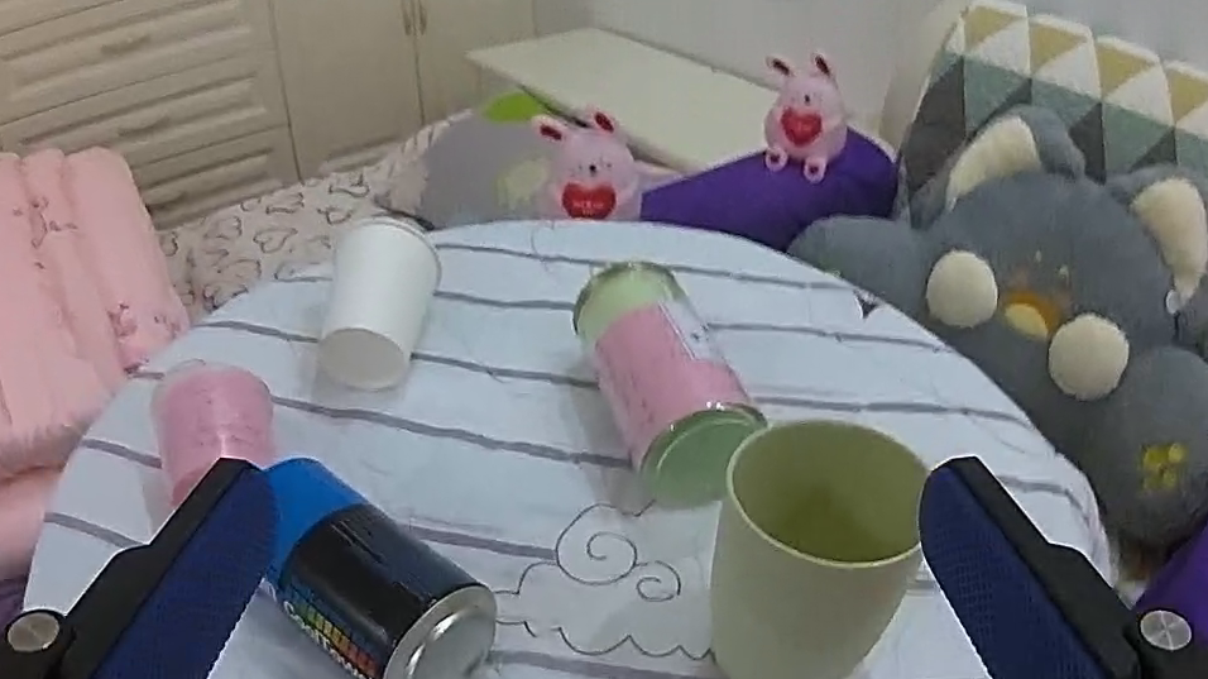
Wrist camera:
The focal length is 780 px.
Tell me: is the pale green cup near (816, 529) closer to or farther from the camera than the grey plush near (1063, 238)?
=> closer
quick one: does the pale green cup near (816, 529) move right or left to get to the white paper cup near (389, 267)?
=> left
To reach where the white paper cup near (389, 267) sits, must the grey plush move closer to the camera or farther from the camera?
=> closer
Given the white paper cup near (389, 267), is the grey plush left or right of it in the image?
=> right
